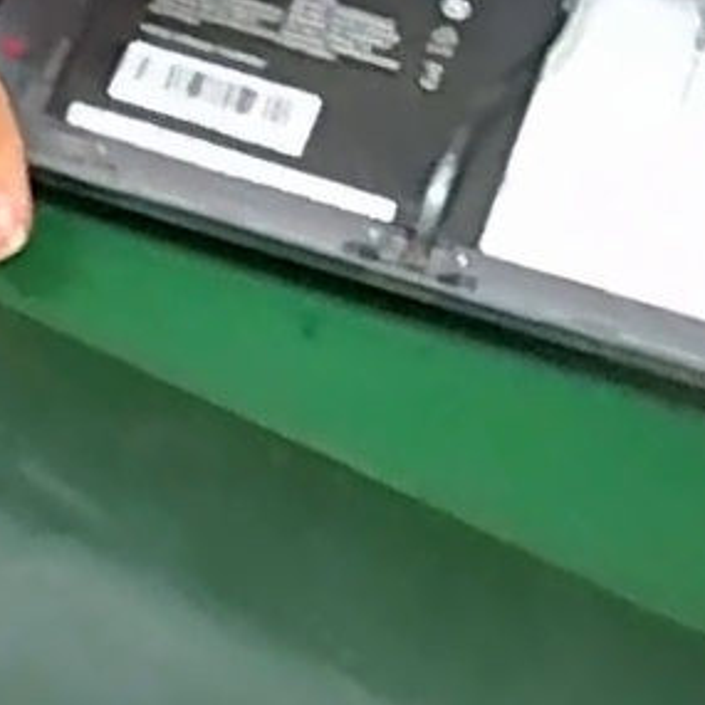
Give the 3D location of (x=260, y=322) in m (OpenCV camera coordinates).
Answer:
(-0.020, -0.006, 0.364)

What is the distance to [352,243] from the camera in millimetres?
348

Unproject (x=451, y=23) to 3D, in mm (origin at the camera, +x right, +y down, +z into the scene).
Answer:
(22, -72, 367)

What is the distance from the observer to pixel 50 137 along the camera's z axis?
359 mm

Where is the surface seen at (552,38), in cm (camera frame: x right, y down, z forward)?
(4.3, -6.8, 36.0)

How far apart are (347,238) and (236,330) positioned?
33 mm

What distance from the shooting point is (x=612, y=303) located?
343mm

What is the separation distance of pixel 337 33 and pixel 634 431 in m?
0.107

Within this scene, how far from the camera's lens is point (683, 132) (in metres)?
0.357

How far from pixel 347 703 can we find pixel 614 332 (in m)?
0.089

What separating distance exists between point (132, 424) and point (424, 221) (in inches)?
2.85

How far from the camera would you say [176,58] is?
1.191 ft

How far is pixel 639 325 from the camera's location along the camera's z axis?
1.117 feet

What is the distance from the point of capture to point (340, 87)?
360mm

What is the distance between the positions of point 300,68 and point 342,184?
0.030 m

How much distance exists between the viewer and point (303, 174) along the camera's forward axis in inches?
13.89

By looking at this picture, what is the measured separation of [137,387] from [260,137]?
0.193 feet

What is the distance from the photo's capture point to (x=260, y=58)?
0.364 m
